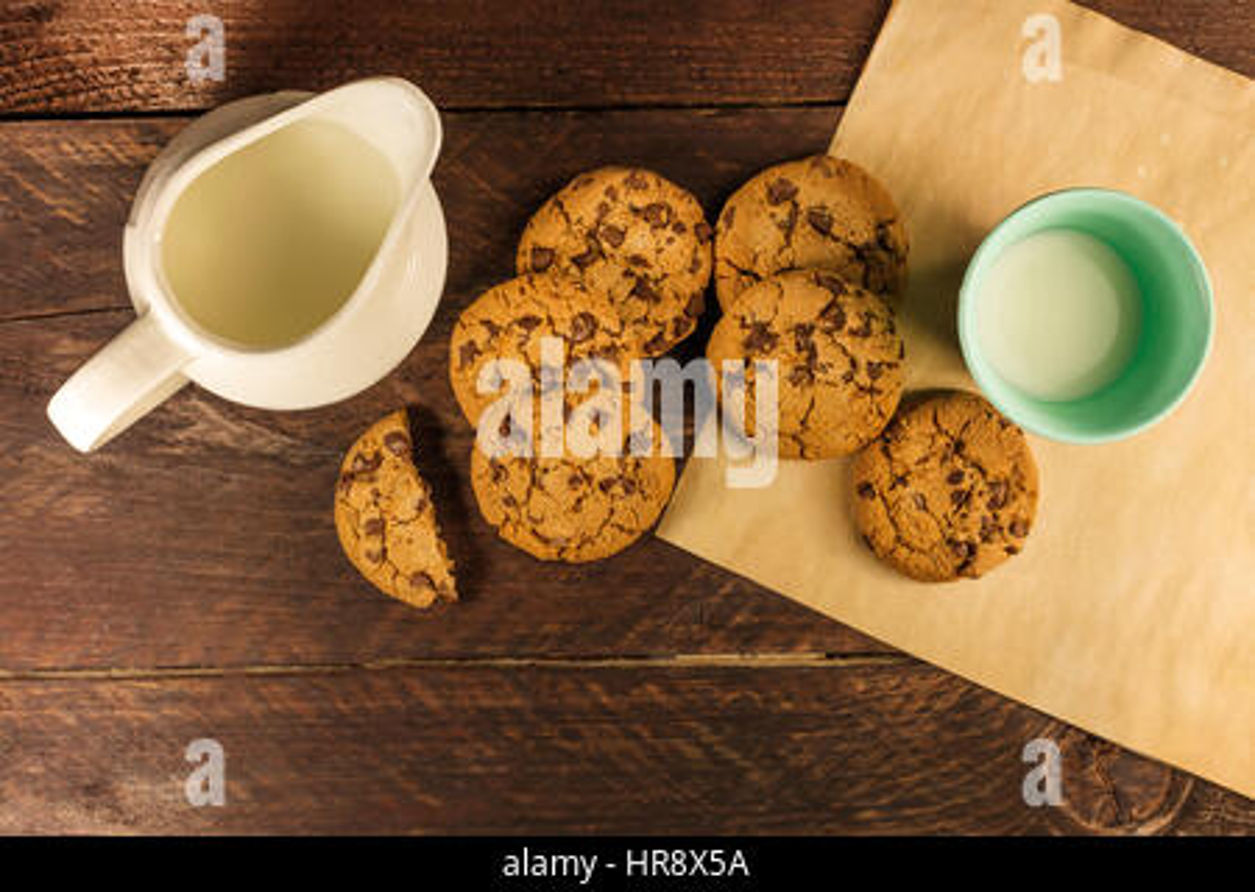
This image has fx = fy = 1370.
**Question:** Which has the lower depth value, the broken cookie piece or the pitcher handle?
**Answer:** the pitcher handle

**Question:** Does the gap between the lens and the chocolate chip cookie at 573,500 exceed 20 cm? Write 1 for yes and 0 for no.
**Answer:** 1

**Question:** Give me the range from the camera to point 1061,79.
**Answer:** 51 cm

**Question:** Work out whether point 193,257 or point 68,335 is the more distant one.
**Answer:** point 68,335

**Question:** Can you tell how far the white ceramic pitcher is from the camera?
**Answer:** 41 cm

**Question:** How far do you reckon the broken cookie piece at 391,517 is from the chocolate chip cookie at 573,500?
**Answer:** 7 cm

